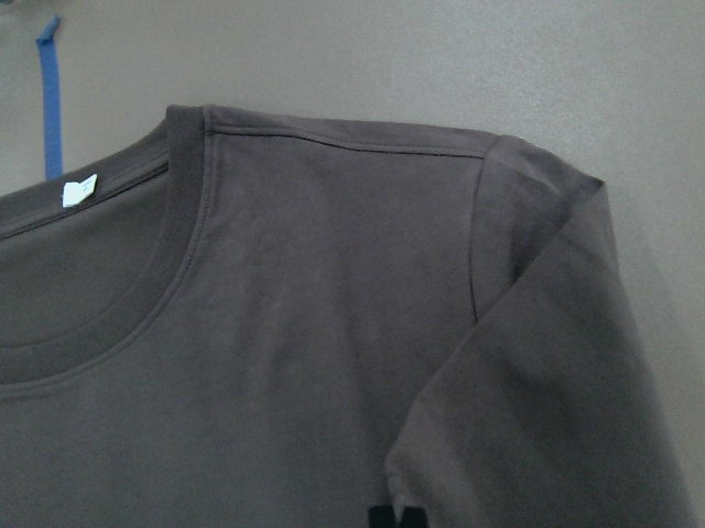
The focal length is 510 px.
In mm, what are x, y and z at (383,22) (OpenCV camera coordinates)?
(14, -113, 240)

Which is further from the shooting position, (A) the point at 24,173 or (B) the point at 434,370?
(A) the point at 24,173

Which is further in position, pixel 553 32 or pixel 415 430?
pixel 553 32

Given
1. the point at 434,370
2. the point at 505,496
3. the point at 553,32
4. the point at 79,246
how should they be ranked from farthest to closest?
1. the point at 79,246
2. the point at 553,32
3. the point at 434,370
4. the point at 505,496

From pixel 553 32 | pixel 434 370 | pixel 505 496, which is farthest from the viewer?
pixel 553 32

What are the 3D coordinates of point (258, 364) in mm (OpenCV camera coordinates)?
(-40, 43, 215)

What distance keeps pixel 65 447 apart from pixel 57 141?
5.95 inches

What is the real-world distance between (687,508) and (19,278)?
29.4cm

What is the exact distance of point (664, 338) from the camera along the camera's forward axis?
18.8cm

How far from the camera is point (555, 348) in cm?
18.4

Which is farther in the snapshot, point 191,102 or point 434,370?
point 191,102

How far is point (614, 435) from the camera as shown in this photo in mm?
173

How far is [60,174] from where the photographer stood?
25.7 cm

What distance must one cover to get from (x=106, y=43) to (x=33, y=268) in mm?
124

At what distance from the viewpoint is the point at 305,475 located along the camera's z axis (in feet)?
0.66

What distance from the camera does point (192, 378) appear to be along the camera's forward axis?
219 millimetres

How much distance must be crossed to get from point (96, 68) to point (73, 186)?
6.6cm

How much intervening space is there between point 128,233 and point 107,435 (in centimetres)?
9.1

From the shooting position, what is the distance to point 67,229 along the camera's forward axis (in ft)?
0.82

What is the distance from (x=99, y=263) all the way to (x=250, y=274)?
0.252 feet

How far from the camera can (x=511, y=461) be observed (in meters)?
0.18

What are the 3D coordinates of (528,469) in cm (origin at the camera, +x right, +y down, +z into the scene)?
(6.2, 7.3, 18.0)

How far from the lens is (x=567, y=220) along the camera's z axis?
0.20 metres
